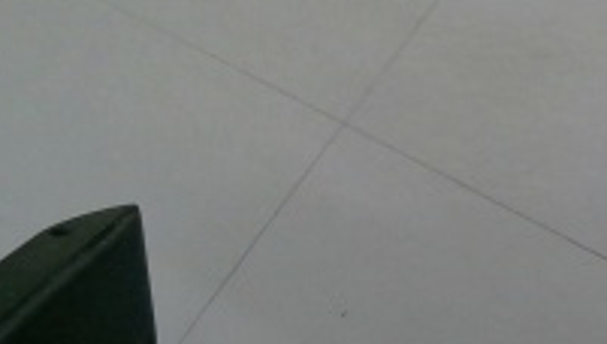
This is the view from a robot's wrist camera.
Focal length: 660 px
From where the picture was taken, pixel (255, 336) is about 0.180 meters away.
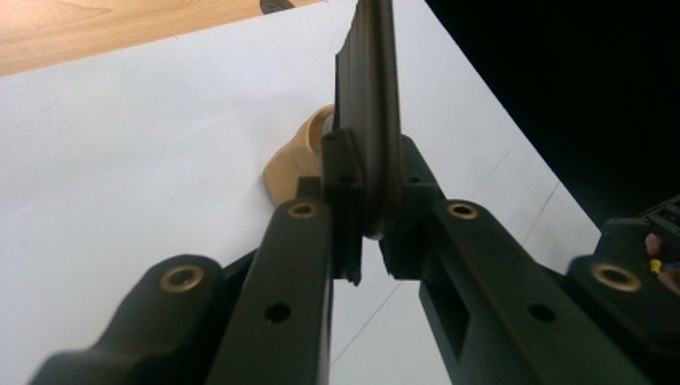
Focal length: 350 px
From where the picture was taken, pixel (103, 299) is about 0.214 meters away.
